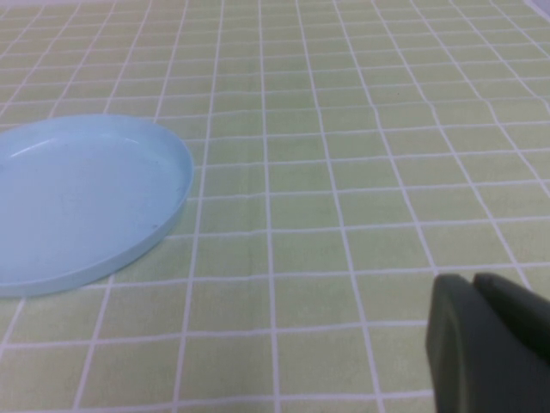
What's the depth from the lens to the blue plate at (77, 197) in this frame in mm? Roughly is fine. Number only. 400
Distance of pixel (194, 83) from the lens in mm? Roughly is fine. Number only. 551
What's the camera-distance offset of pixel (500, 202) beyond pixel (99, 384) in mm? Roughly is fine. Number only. 105
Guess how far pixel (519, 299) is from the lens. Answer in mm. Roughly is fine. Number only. 101
